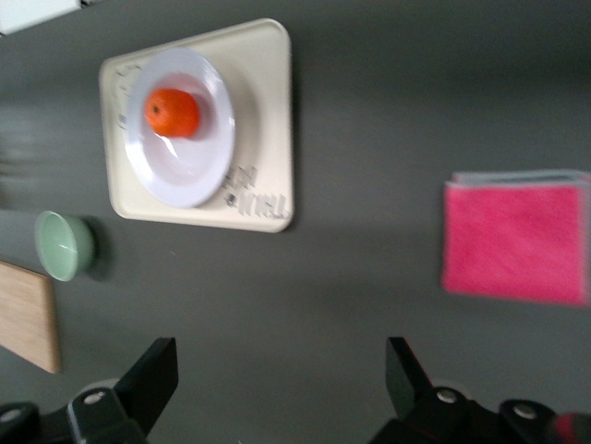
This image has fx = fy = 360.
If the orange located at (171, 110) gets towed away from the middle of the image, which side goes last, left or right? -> right
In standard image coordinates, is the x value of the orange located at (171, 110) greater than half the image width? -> no
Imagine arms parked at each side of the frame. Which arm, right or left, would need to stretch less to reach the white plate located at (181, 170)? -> left
